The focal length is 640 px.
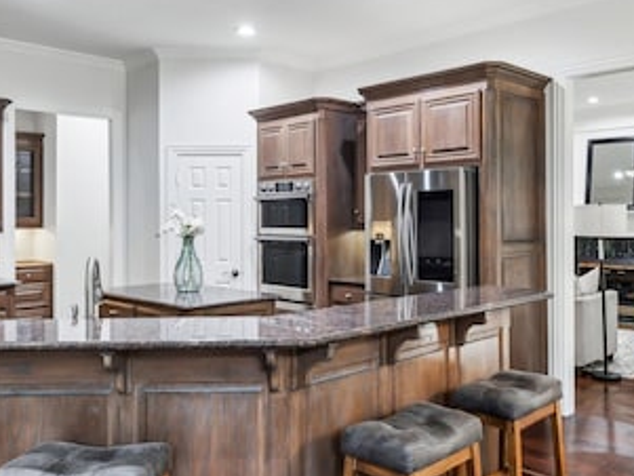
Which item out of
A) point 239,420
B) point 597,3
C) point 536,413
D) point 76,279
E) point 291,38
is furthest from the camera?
point 76,279

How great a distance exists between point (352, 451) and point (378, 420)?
0.82 ft

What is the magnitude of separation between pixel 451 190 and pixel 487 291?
1.30m

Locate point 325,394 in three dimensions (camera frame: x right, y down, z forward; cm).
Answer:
(3, 52, 217)

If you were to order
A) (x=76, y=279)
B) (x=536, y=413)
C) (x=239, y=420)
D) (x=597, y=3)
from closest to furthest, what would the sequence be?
(x=239, y=420)
(x=536, y=413)
(x=597, y=3)
(x=76, y=279)

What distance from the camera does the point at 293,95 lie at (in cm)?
621

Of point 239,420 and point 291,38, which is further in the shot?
point 291,38

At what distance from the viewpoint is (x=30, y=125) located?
296 inches

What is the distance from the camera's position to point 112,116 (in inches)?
249

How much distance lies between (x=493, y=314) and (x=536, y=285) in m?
1.76

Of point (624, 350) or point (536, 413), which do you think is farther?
point (624, 350)

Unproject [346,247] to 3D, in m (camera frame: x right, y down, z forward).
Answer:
(0.25, 0.07, 5.29)

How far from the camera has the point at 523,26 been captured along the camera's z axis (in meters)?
4.53

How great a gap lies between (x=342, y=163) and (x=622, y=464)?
292cm

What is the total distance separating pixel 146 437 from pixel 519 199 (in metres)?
3.06

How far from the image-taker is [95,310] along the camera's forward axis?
2.95 metres

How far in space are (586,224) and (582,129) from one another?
3.49 metres

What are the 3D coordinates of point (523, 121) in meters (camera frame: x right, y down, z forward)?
(1.43, -0.81, 4.28)

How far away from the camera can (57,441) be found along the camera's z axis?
6.68 feet

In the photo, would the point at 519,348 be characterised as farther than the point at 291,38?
No

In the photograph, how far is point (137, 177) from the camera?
6219 millimetres

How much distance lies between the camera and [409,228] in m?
4.42

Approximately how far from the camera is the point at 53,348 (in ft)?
6.25
